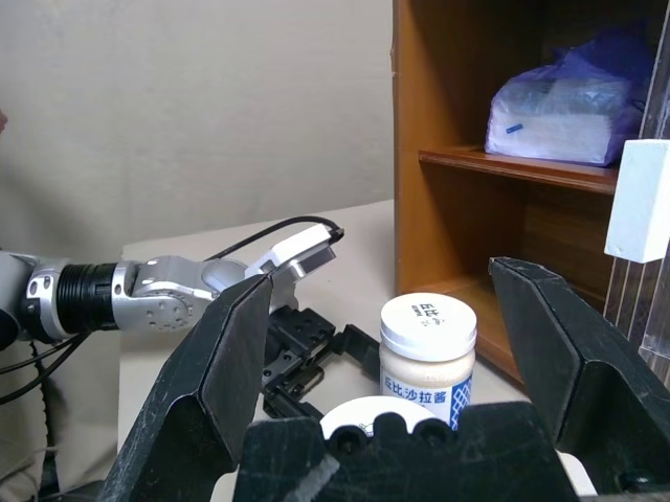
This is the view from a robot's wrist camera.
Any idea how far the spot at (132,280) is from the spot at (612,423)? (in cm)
I'd say 31.4 centimetres.
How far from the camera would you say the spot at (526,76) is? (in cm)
The depth is 30.0 centimetres.
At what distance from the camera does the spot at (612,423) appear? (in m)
About 0.065 metres.
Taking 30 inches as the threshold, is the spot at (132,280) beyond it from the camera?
No.
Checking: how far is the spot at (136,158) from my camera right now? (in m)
It's about 0.886 metres away.
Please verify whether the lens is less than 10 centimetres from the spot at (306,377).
No.
